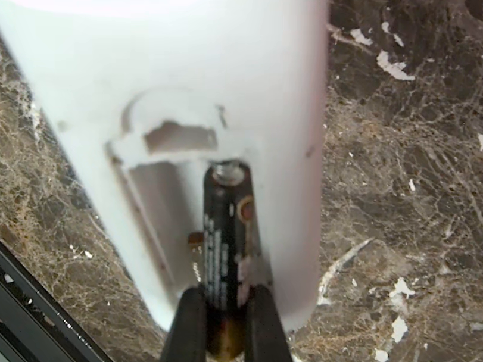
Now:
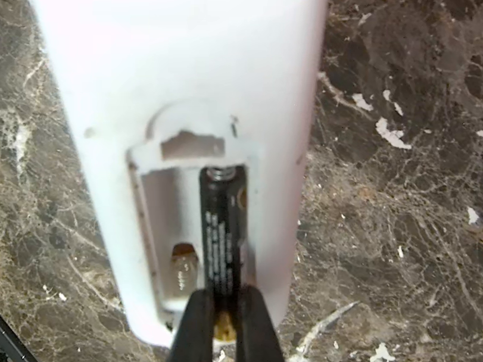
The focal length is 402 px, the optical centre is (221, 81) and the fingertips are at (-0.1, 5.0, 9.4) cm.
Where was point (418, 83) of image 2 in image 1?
[417, 12]
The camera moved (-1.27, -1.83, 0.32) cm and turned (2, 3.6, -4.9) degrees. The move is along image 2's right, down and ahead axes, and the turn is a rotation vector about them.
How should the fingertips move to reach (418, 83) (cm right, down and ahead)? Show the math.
Same point in image 1: (417, 12)
Lens distortion: small, but non-square pixels can throw off triangulation
Depth by eye: about 20.1 cm
Right of the camera = (x - centre x) * depth / focal length = (418 - 221) * 20.1 / 402 = 9.9 cm
Down from the camera = (y - centre y) * depth / focal length = (83 - 81) * 20.1 / 402 = 0.1 cm
From the fingertips = (right, down, depth) - fingertips = (9.9, 0.1, 20.1) - (-0.1, 5.0, 9.4) = (10.0, -4.9, 10.7) cm
Between the fingers? no
